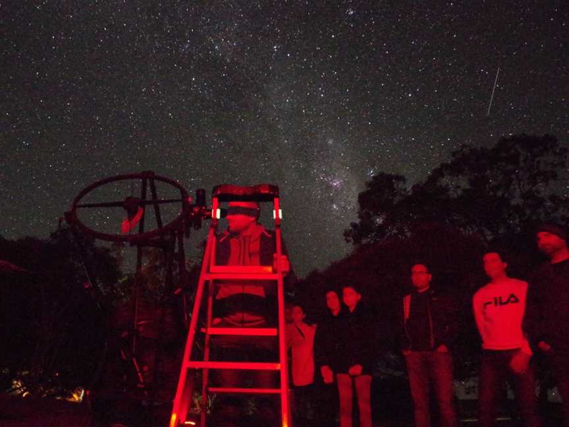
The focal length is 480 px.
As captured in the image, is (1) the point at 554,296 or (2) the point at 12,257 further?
(2) the point at 12,257

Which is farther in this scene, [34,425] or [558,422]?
[558,422]

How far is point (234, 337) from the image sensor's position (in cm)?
368

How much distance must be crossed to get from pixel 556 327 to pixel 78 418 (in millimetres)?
4693

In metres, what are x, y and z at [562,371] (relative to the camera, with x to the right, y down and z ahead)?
(2.21, 1.26, 3.80)

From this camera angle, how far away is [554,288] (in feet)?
13.2

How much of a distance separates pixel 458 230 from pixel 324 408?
752 centimetres

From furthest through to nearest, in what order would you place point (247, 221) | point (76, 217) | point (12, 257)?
point (12, 257)
point (247, 221)
point (76, 217)

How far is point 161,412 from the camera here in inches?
157

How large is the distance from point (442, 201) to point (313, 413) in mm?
11342

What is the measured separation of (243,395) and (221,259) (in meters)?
1.14

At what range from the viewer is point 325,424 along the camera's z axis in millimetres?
7375

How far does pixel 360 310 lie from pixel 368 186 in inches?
763

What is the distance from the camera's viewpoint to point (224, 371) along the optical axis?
3.98m

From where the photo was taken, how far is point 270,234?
13.9 ft

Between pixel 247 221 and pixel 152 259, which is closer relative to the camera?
pixel 247 221

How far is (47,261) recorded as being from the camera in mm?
21781

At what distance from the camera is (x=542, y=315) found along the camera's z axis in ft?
13.5

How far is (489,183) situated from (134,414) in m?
22.0

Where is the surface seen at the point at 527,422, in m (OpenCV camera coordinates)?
(2.04, 1.76, 4.03)

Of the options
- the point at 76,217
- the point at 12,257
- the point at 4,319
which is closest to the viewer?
the point at 76,217

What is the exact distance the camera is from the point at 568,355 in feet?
12.4

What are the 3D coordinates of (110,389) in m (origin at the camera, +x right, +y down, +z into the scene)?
(-1.28, 1.29, 3.51)
